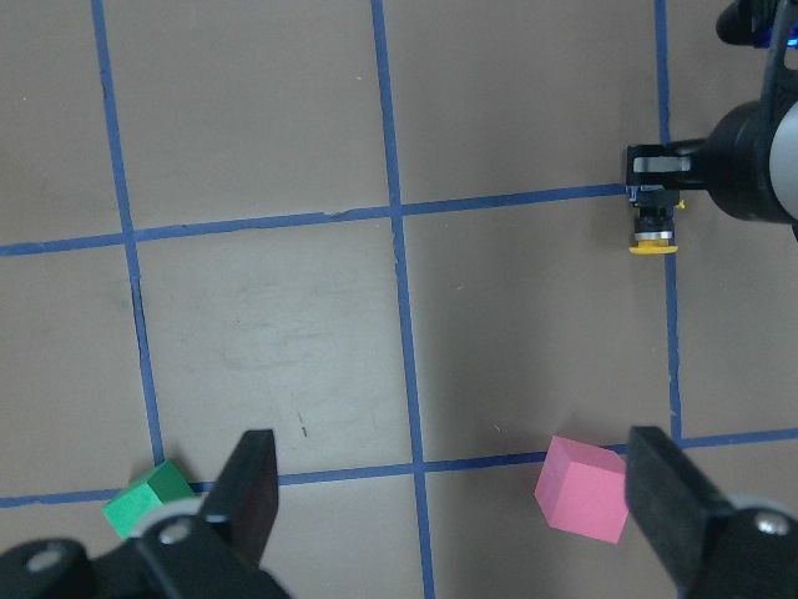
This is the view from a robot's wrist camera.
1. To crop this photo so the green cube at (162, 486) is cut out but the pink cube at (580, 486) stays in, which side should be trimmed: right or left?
Left
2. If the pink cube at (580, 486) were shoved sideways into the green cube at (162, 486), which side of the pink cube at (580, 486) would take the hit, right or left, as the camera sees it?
Left
